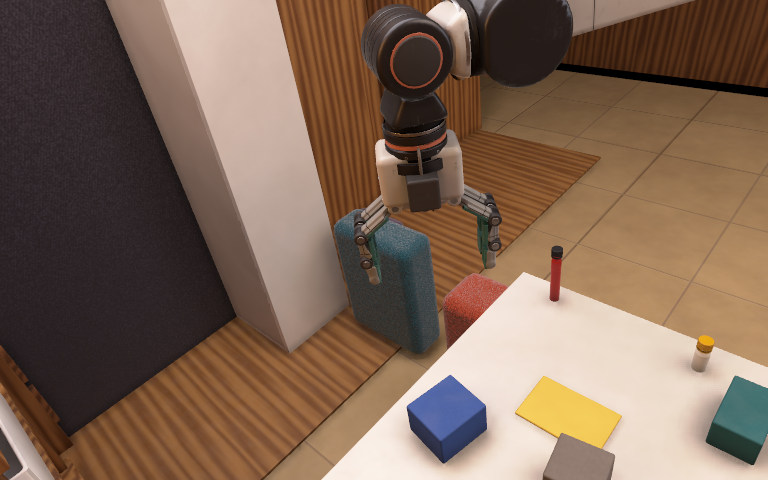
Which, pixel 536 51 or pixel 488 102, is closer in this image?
pixel 536 51

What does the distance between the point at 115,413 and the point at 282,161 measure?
3.893 ft

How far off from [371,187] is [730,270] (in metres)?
1.758

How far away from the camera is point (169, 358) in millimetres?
2245

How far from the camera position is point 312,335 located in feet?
7.471

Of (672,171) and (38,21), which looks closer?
(38,21)

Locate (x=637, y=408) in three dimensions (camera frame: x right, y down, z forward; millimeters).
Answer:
(385, 256, 818)

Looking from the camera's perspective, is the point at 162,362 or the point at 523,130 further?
the point at 523,130

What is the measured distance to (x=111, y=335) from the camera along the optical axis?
2.021 m

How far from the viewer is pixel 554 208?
279.8 centimetres

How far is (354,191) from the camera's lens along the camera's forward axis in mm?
2936

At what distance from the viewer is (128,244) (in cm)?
195.8

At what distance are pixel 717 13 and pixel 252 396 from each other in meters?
3.702

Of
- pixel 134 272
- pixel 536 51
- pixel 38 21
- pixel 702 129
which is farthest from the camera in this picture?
pixel 702 129

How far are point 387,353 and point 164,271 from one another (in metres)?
0.930

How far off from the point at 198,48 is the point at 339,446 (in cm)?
134.3

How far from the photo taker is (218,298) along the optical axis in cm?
233.4

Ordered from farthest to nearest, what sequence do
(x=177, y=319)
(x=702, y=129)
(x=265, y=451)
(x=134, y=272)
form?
(x=702, y=129)
(x=177, y=319)
(x=134, y=272)
(x=265, y=451)

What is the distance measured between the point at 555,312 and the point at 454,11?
678 mm

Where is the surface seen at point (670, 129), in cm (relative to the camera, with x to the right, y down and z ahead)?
(175.1, -67.5, 329.5)

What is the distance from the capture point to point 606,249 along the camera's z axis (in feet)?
8.132

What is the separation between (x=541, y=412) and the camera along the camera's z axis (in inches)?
32.68

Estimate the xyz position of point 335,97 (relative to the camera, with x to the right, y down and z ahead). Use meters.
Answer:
(-0.236, -0.694, 2.624)
